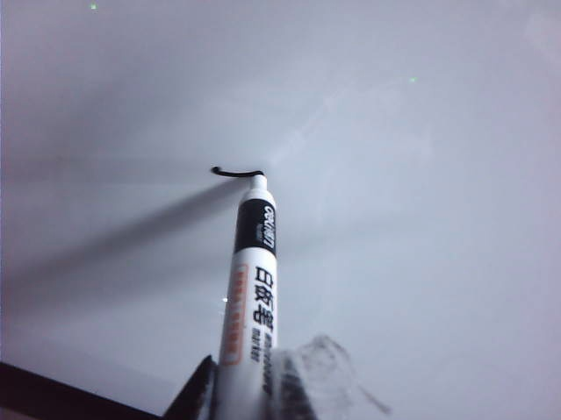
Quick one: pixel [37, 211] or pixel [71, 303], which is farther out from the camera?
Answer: pixel [71, 303]
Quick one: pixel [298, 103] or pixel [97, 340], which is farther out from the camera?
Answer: pixel [97, 340]
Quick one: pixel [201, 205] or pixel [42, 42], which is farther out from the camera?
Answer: pixel [201, 205]
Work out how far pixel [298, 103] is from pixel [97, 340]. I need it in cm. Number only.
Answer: 27.3
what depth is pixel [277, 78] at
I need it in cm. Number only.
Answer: 15.0
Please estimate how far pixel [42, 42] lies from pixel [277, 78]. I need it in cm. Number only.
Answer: 9.8
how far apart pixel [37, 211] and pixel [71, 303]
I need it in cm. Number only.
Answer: 9.1
